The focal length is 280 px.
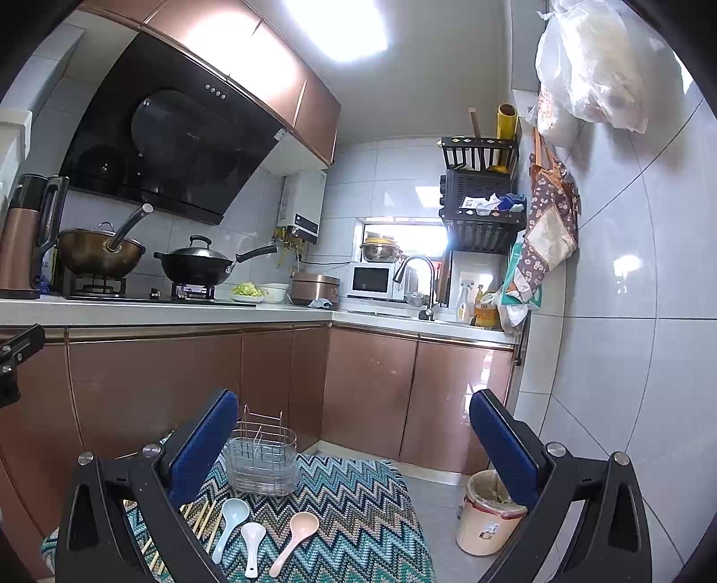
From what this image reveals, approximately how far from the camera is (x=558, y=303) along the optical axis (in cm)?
83.1

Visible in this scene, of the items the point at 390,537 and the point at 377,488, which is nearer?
the point at 390,537

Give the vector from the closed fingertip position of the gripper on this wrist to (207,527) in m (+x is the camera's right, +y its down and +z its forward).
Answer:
(-0.250, 0.326, 0.180)

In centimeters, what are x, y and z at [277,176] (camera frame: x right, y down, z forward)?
(-52.1, -92.8, 166.5)

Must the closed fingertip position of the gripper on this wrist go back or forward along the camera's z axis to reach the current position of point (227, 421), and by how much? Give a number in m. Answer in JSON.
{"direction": "back", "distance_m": 0.027}

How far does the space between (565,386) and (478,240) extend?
94.3cm

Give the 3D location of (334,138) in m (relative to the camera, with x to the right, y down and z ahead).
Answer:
(-0.121, -1.086, 1.480)

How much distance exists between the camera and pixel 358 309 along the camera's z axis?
1934mm

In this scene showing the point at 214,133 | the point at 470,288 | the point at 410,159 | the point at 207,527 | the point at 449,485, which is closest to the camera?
the point at 207,527

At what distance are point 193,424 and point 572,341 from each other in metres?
1.03

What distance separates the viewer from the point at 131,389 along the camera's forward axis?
481 millimetres

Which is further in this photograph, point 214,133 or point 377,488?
point 214,133

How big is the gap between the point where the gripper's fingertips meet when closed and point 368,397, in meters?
1.25

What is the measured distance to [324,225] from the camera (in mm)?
2065

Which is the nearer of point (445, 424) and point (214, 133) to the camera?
point (214, 133)

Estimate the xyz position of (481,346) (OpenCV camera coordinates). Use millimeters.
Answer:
(556, 150, 1119)

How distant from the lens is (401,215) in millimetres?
1854

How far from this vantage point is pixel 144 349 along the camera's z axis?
0.52m

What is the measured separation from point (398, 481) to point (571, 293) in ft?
2.77

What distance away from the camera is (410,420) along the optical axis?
1.24 m

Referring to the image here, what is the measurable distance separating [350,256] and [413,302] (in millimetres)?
587

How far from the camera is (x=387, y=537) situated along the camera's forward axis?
14.11 inches

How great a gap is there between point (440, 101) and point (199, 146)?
1433 mm

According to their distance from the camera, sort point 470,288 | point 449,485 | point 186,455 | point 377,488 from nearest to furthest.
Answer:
1. point 186,455
2. point 377,488
3. point 449,485
4. point 470,288

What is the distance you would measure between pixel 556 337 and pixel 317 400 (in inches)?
44.89

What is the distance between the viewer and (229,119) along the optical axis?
2.683 feet

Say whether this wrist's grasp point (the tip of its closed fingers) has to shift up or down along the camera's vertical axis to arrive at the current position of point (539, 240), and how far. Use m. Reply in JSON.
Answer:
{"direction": "up", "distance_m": 0.283}
